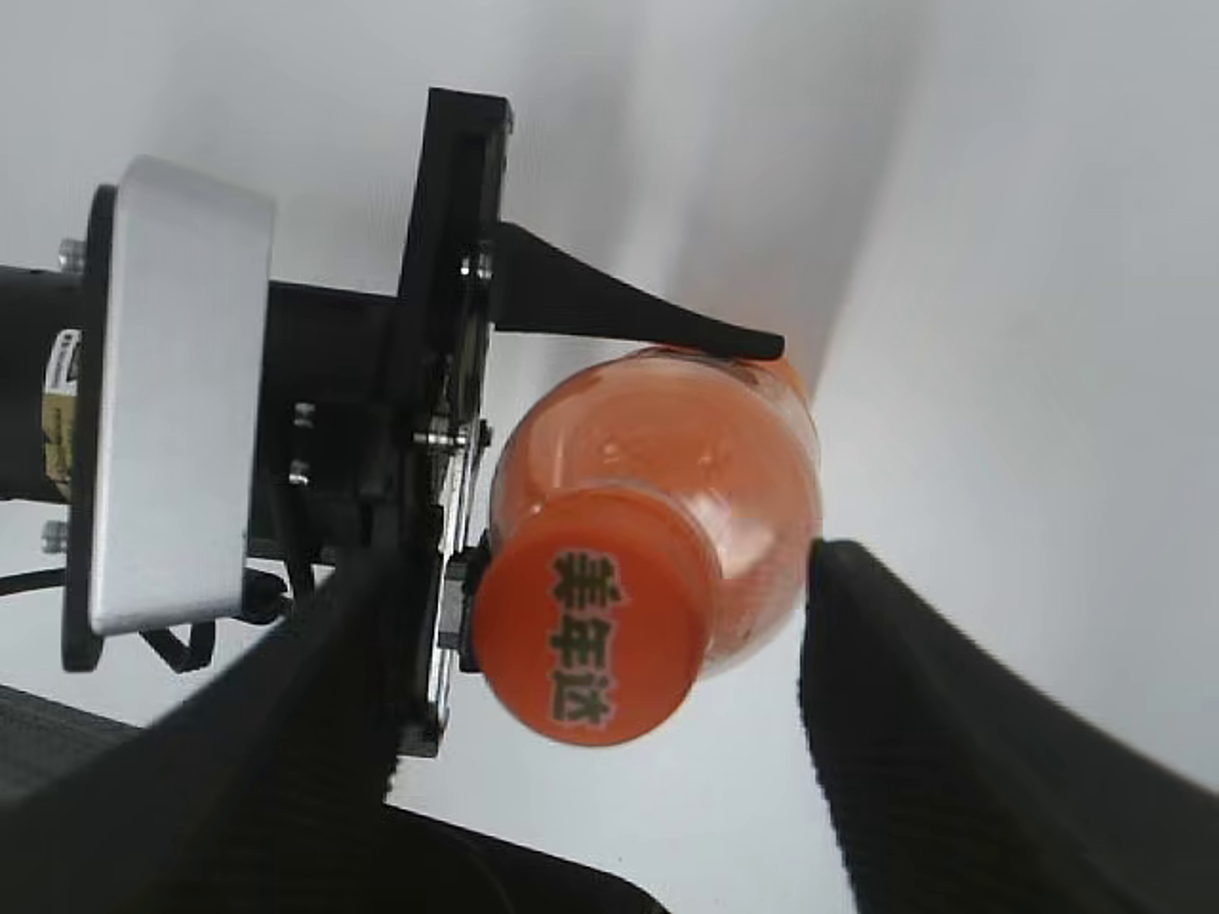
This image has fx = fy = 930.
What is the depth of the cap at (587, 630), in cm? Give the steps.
Actual size ≈ 3.3 cm
Opposite edges: (552, 738), (635, 490)
Apparent size = √((635 - 552)² + (738 - 490)²) = 262 px
Depth = focal length · actual size / apparent size = 930 · 3.3 / 262 = 11.7 cm
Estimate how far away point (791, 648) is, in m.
0.358
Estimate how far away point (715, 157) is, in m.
0.338
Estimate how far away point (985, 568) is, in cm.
33.8
